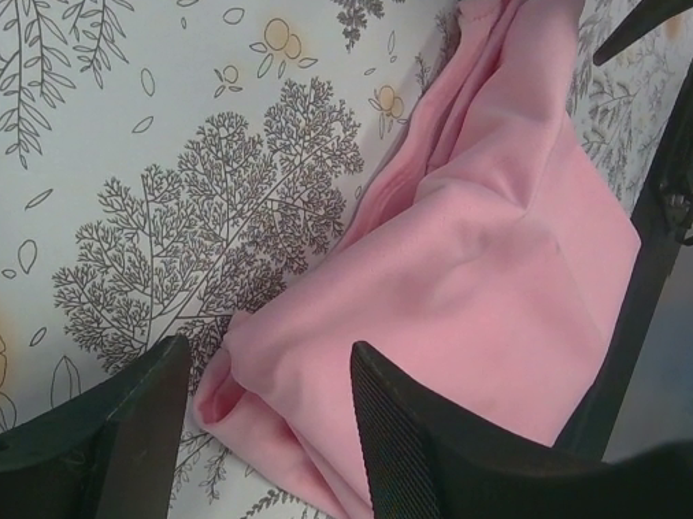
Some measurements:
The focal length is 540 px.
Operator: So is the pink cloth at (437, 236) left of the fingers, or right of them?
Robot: right
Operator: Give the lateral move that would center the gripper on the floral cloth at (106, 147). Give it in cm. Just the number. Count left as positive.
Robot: 4.4
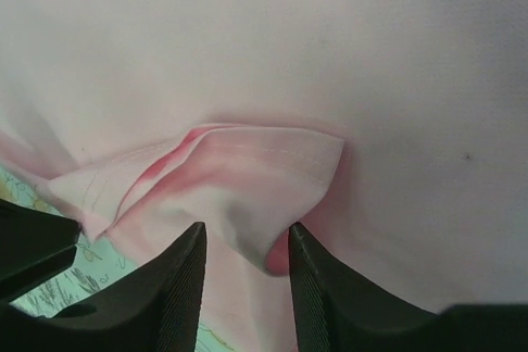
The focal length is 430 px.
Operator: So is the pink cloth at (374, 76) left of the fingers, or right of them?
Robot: right
